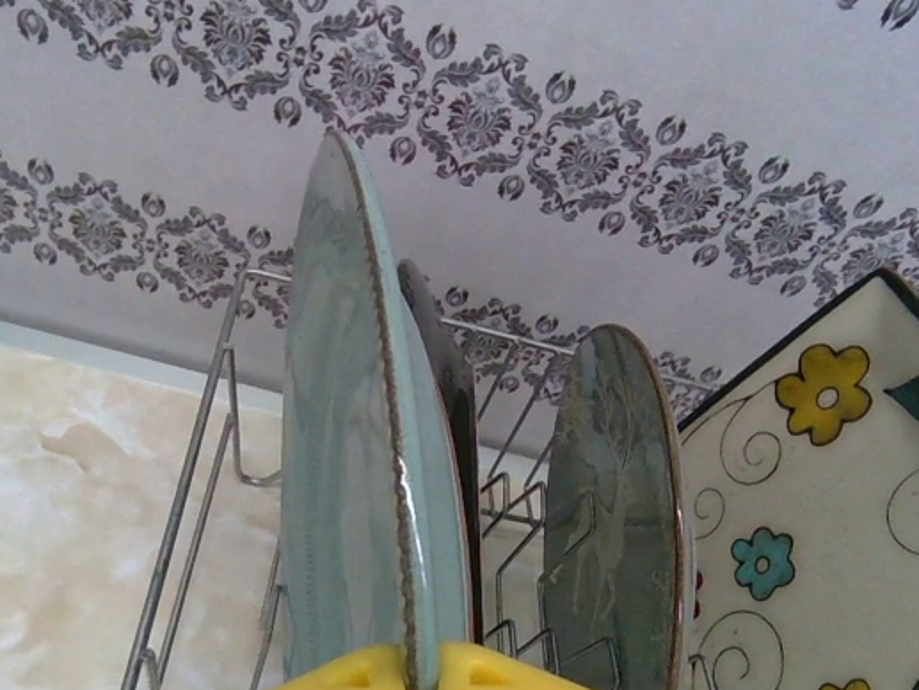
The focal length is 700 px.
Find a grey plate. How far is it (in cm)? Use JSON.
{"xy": [615, 562], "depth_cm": 32.7}
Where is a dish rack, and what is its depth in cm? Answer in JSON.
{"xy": [514, 500], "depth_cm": 47.0}
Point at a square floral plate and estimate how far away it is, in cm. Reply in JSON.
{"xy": [829, 461], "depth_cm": 32.0}
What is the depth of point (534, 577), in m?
0.433
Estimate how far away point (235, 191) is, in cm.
37.4
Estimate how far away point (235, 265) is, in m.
0.411
